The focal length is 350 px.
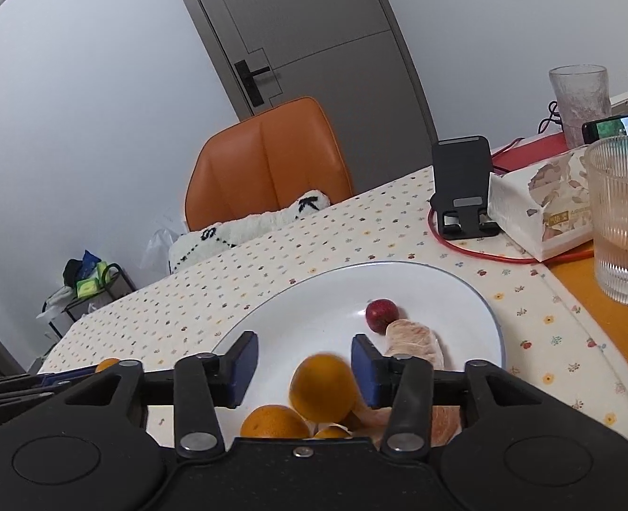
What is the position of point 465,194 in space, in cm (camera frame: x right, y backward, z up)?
(15.2, -32.7, 6.1)

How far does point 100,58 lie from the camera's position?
4.334ft

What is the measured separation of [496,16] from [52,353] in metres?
1.31

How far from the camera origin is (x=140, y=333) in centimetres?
42.1

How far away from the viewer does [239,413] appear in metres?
0.23

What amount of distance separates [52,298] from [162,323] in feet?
5.98

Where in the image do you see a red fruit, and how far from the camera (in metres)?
(381, 315), 0.241 metres

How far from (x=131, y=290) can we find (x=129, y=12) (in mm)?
1543

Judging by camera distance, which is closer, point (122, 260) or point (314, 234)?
point (314, 234)

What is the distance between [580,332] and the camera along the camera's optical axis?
17.3 cm

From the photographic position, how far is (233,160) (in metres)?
0.84

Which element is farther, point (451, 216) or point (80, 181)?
point (80, 181)

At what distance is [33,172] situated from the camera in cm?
150.7

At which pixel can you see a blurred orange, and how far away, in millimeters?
(325, 388), 151 millimeters

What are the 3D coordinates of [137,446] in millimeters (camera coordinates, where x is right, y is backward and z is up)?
(-31, -50, -34)

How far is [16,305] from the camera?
6.088 ft

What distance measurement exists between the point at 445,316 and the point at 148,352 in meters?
0.33

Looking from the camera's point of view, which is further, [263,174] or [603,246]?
[263,174]

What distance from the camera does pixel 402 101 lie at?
157.0 cm
